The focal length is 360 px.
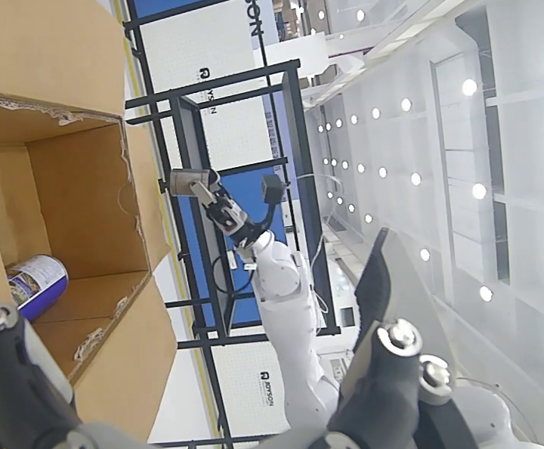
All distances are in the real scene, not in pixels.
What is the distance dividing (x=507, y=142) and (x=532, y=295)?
174.9cm

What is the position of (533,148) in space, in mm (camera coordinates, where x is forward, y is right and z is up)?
(4179, 2713, 797)

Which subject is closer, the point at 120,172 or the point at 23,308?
the point at 23,308

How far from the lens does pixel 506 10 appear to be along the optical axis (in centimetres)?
403.7

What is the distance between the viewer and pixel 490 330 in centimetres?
510.4

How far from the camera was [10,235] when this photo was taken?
16.39 inches

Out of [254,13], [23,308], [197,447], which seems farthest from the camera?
[254,13]

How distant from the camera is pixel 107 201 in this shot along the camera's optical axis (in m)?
0.49

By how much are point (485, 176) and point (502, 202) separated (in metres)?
0.36

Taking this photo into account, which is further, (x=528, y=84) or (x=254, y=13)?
(x=528, y=84)

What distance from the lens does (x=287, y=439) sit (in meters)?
0.06

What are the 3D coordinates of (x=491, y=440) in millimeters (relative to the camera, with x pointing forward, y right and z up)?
(525, 293, -288)

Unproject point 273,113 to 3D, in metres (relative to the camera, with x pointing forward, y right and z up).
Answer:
(3.135, 0.016, 0.954)

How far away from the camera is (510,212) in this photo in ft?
15.04

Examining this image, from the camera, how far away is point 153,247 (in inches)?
21.65

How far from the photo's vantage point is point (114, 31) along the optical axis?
417 millimetres

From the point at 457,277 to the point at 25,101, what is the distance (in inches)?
230.28

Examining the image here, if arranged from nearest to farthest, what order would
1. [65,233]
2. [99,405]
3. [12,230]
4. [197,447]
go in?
1. [99,405]
2. [12,230]
3. [65,233]
4. [197,447]

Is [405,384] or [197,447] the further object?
[197,447]

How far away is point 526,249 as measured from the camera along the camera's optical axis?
178.22 inches

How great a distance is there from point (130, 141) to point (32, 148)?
0.14 metres

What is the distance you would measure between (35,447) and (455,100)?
542.0 cm

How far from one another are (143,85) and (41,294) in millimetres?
3080
